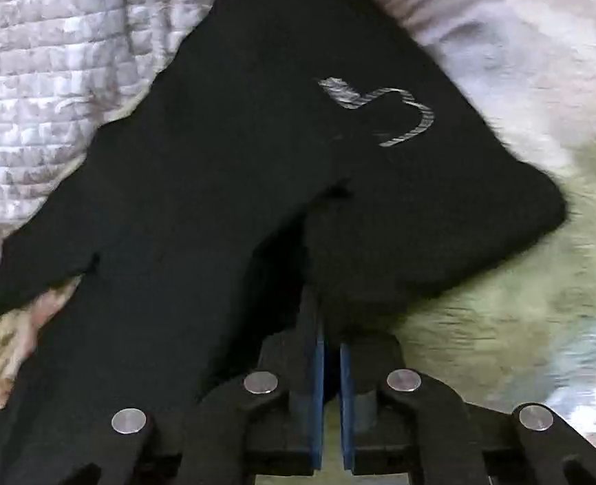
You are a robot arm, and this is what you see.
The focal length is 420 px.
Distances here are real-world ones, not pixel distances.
**Question:** How far is pixel [356, 417] to pixel [115, 209]? Answer in a sentence.
**Answer:** The distance is about 29.7 centimeters.

**Question:** How far is pixel [524, 280] from where the picture was taken? Tell me briefly.
**Answer:** Estimated at 12.0 centimeters.

**Question:** Is distance camera to pixel [495, 350] smaller than 6 centimeters? Return a boolean.
**Answer:** false

**Question:** What's the distance from my viewpoint to pixel [304, 421]? Tell me briefly.
**Answer:** 7.5 centimeters.

**Question:** nearer the camera? pixel [188, 153] or pixel [115, 209]
Tell me briefly.
**Answer:** Pixel [188, 153].

**Question:** Which one is more in the foreground, pixel [356, 417] or pixel [289, 109]? Tell me briefly.
**Answer:** Should be pixel [356, 417].

**Question:** If you stretched a string from pixel [188, 153] straight to pixel [495, 350], how long would it be? Tell me briefly.
**Answer:** 21.6 centimeters

